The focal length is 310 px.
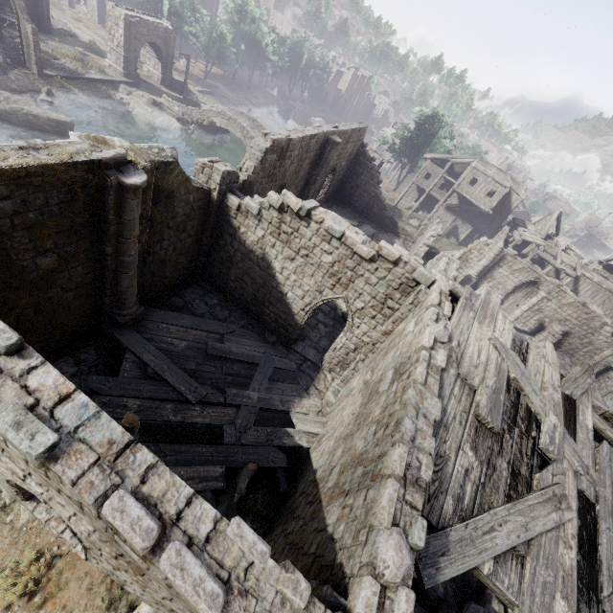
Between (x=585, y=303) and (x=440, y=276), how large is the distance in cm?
2411

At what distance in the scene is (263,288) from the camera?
13930 millimetres

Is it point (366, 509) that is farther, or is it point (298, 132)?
point (298, 132)

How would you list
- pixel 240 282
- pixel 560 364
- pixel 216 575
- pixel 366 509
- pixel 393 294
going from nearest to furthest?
pixel 216 575
pixel 366 509
pixel 393 294
pixel 240 282
pixel 560 364

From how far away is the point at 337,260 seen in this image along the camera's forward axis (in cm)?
1162

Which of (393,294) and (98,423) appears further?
(393,294)

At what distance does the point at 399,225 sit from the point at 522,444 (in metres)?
24.4

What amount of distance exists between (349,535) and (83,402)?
4.46m

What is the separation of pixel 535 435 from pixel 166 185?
1293 centimetres

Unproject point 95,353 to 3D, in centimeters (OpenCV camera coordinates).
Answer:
(-754, 169, 1095)

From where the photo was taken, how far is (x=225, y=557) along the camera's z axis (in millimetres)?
3480

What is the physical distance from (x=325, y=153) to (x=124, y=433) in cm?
1951

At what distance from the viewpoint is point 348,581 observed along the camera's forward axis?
425 centimetres

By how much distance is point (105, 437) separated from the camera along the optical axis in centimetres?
373

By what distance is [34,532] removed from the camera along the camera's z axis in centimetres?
787

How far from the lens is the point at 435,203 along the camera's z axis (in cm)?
4372

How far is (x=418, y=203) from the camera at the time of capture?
40.4 m

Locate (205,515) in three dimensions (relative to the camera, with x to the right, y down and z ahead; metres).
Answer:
(-1.20, 2.49, 3.65)

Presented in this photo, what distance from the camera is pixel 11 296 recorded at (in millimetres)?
7535

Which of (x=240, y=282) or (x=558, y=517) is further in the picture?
(x=240, y=282)

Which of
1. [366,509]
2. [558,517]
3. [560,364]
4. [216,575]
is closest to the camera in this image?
[216,575]

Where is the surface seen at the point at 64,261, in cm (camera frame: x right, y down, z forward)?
(-655, -123, 830)

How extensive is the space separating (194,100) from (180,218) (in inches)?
1566
